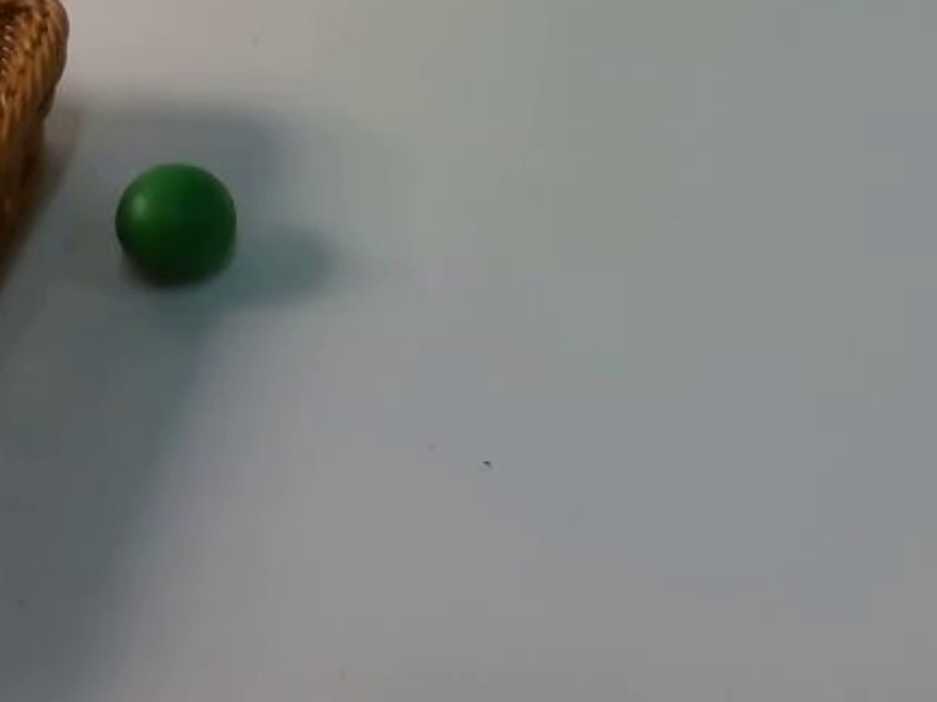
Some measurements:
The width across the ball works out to 43 millimetres.
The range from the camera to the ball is 480 millimetres.
